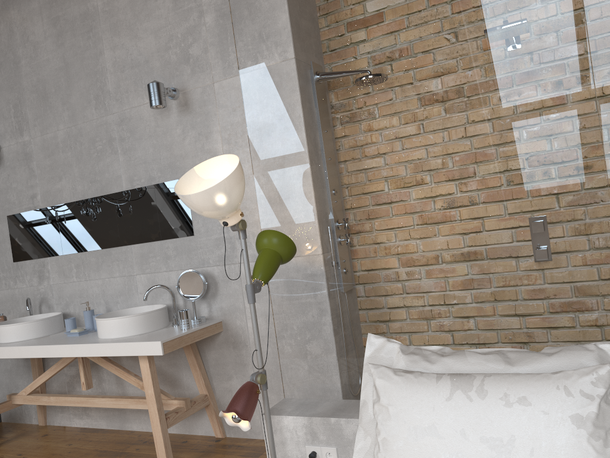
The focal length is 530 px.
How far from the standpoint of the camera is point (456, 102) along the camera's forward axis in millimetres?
2024

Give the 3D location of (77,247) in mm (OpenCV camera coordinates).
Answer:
(-1677, 134, 3898)

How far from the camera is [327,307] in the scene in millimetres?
2324

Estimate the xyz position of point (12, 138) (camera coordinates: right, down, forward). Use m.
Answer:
(-2.30, -0.71, 4.15)

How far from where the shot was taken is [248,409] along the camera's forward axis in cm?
193

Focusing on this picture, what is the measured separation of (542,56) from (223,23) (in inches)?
78.5

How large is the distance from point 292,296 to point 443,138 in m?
0.95

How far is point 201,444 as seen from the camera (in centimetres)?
334

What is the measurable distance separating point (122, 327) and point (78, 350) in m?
0.29

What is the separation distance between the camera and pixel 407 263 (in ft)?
7.05

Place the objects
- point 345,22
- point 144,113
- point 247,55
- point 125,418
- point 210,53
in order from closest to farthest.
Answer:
point 345,22
point 247,55
point 210,53
point 144,113
point 125,418

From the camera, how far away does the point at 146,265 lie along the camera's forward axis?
3616 mm

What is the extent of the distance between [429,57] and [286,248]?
37.3 inches

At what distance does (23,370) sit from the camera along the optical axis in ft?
14.0

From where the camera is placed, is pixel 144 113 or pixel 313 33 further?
pixel 144 113

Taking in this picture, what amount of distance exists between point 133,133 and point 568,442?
313 cm

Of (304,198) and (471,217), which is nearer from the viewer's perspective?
(471,217)

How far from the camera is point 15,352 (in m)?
3.41

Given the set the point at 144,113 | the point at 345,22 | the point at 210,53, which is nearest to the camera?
the point at 345,22

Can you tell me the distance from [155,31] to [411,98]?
2.10 m

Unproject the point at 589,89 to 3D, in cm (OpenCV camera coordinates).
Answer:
(98, -48, 182)

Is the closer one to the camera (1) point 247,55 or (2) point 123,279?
(1) point 247,55

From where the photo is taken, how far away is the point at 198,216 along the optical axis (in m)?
3.40
